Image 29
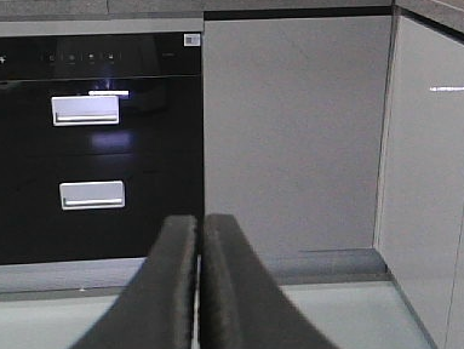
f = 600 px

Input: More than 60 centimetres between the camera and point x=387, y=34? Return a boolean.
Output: True
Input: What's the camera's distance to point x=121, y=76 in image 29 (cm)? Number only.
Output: 145
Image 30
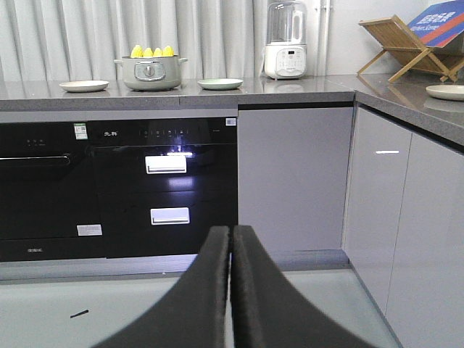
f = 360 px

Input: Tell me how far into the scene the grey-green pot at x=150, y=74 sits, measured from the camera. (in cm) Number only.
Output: 144
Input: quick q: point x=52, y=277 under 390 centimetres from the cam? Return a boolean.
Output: True
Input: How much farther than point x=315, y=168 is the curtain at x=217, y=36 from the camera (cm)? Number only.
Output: 39
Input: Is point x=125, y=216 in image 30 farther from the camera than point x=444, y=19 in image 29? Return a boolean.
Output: True
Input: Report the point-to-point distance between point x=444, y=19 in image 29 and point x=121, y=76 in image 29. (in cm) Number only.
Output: 74
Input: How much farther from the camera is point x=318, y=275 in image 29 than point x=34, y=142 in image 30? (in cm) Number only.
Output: 33
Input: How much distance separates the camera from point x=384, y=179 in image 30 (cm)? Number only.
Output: 120
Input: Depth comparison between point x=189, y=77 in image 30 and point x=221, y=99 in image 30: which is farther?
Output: point x=189, y=77 in image 30
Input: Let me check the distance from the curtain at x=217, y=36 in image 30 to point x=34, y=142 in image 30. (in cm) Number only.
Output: 103
